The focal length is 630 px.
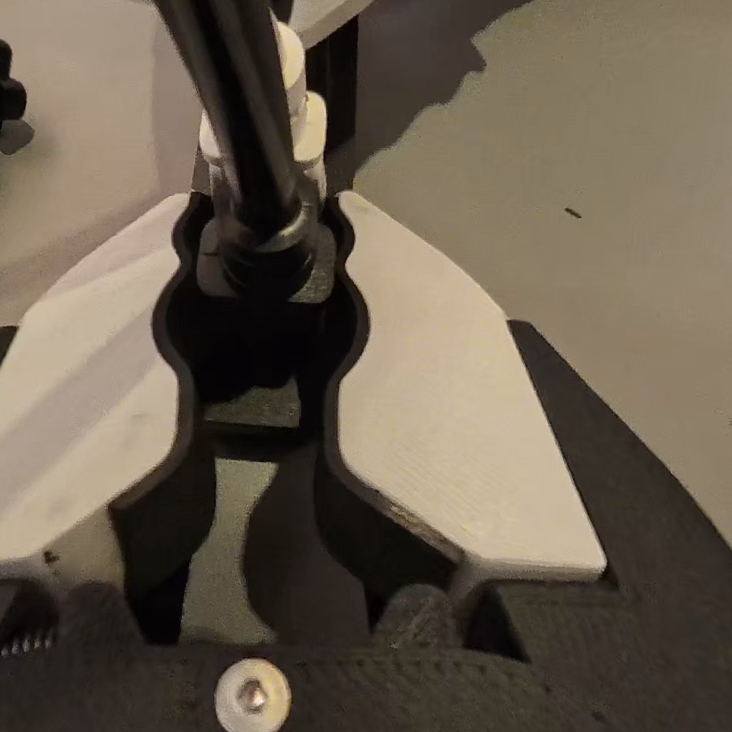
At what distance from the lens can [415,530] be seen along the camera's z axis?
0.072 m

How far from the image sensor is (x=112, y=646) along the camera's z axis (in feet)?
0.192

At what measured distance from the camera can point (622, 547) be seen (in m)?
0.074

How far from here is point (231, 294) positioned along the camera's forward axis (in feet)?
0.350

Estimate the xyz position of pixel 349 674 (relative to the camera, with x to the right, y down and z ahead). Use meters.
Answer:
(-0.002, 0.024, 0.057)

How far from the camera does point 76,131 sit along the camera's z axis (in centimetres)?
16.2

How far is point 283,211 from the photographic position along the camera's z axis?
0.087 meters

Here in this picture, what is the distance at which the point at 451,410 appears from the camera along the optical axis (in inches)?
3.35

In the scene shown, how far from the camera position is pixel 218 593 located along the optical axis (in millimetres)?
144

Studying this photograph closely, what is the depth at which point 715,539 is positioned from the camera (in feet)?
0.248

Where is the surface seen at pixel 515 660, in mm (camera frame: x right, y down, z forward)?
(12, 25, 66)
